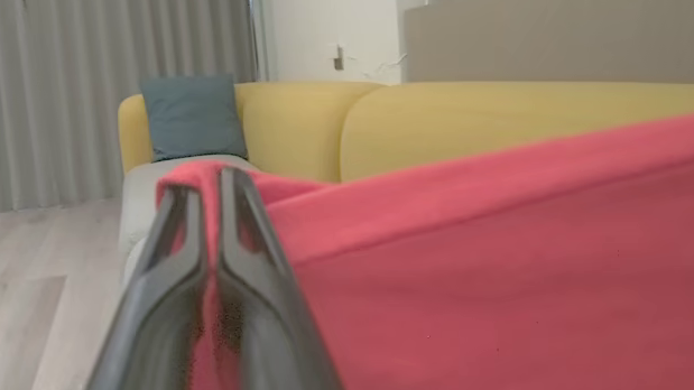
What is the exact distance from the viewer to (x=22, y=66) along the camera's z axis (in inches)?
117.67

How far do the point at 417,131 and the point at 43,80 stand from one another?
2.815 meters

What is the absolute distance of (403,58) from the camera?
1.807 meters

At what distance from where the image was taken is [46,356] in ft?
4.763

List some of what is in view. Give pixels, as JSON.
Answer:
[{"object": "garment", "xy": [611, 339]}]

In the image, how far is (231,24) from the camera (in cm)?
343.7

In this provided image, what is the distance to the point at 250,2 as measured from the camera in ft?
11.348

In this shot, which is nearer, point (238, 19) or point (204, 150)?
point (204, 150)

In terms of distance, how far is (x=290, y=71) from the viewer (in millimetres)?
2896

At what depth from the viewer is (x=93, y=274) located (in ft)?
6.794

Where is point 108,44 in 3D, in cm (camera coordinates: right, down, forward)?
(-147.6, -94.5, 316.2)

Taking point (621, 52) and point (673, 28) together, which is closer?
point (673, 28)

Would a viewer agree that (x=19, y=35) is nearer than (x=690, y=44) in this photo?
No

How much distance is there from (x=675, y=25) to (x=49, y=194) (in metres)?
3.246

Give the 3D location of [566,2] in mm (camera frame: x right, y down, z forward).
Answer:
(426, -384, 1178)

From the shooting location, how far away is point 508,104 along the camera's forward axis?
96.2cm

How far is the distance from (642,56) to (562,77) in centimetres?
19.0

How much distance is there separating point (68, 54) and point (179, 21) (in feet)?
2.424
